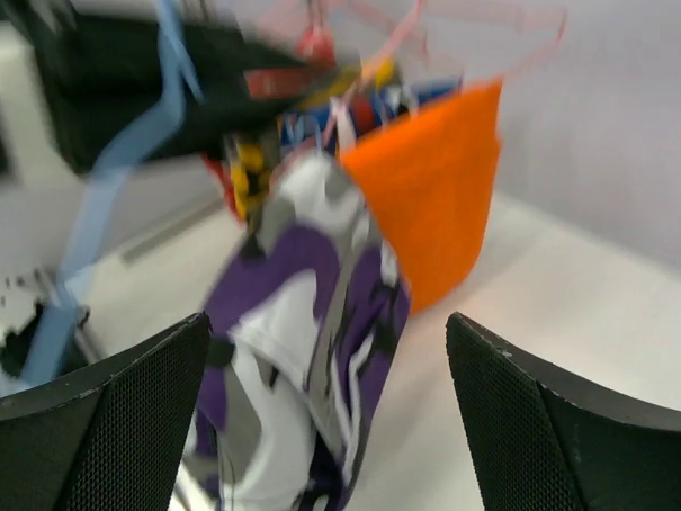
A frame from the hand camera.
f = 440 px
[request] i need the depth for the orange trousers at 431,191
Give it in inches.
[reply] 19.9 in.
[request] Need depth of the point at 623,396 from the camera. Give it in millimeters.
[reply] 81 mm.
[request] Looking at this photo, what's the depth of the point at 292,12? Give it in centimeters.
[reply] 94.2 cm.
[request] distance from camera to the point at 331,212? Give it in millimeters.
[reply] 334 mm.
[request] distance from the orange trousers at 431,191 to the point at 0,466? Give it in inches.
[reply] 19.0 in.
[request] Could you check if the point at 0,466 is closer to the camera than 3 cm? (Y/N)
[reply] N.
